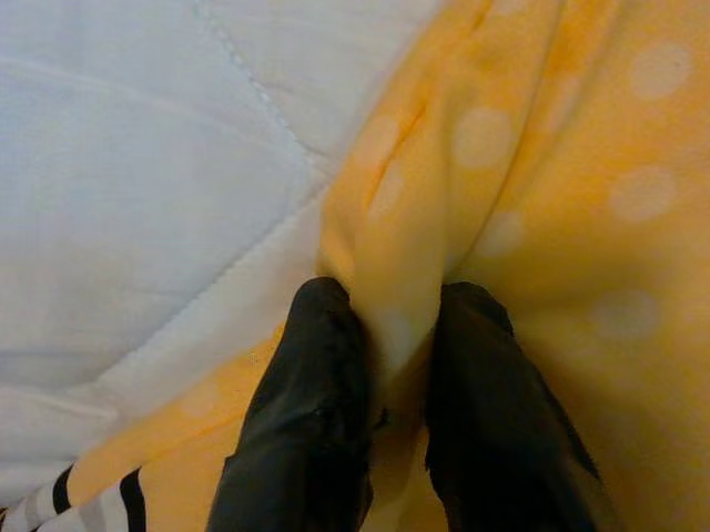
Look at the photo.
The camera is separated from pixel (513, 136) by 7.5 centimeters.
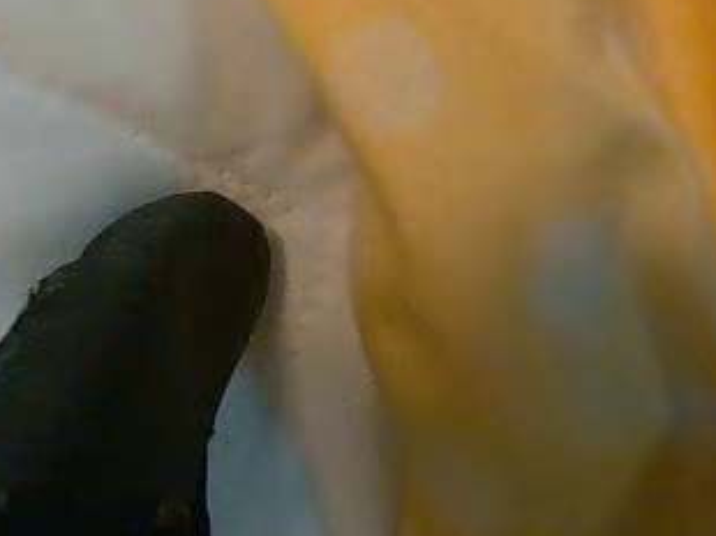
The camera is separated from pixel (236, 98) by 9.6 centimeters.
